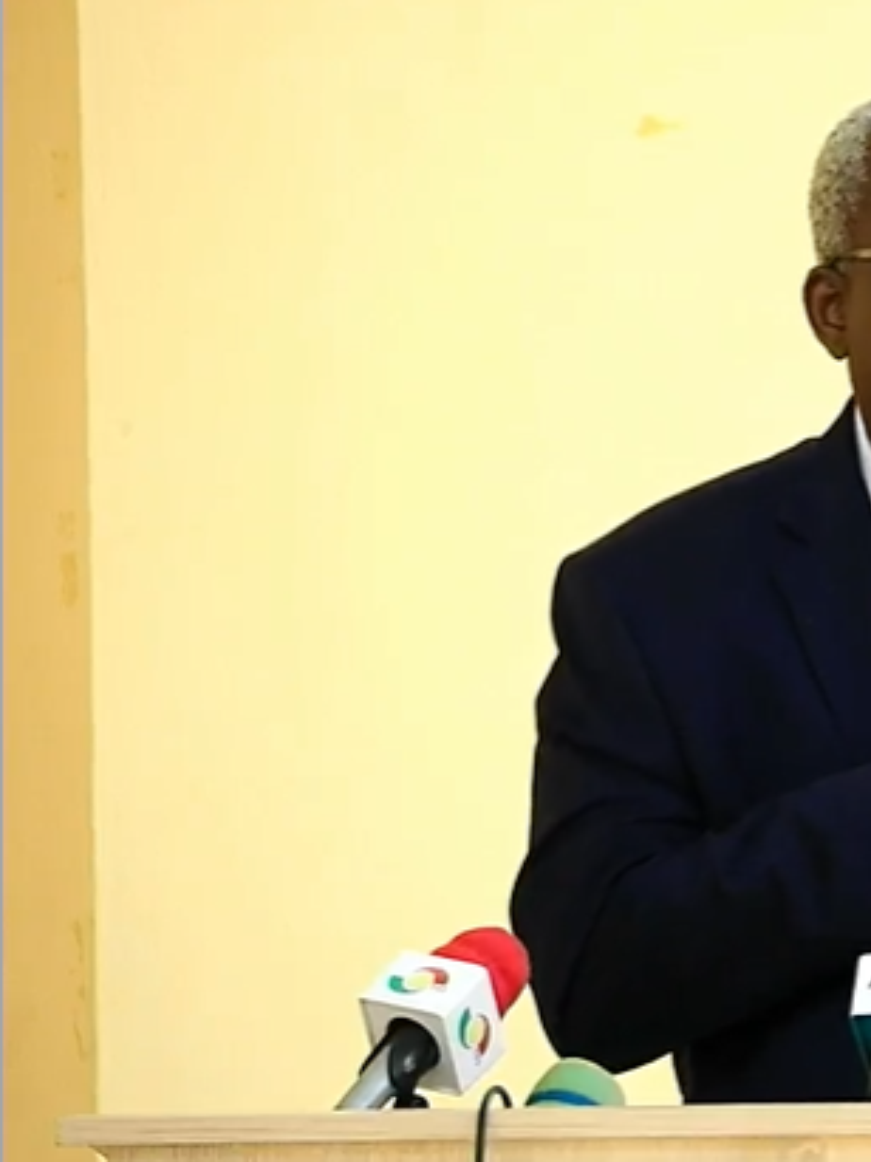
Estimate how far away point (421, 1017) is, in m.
5.04
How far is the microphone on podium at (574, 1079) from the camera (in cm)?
510.1
